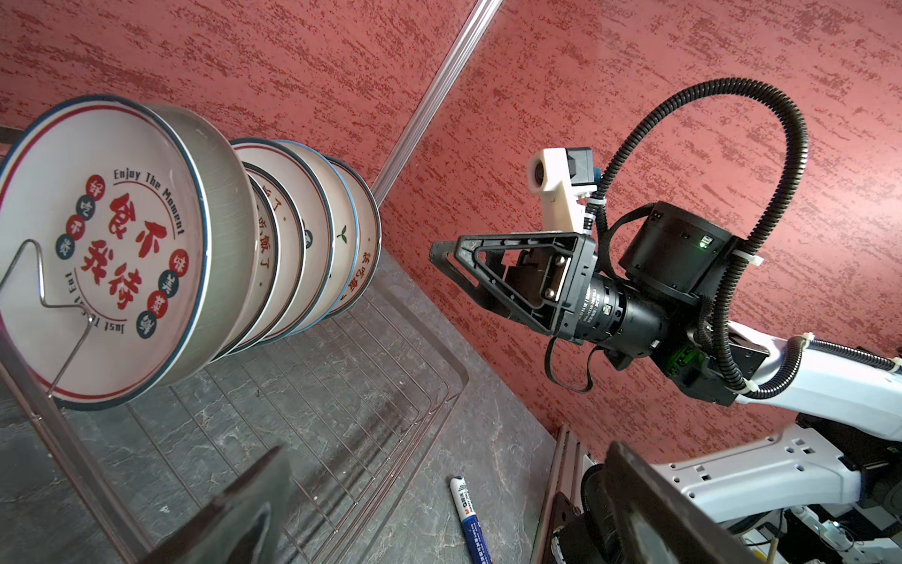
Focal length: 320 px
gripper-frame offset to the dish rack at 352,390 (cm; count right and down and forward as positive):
[-12.2, 22.4, 25.5]
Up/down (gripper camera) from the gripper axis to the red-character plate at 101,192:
up
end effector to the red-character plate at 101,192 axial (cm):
18.1
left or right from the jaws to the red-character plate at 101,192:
left
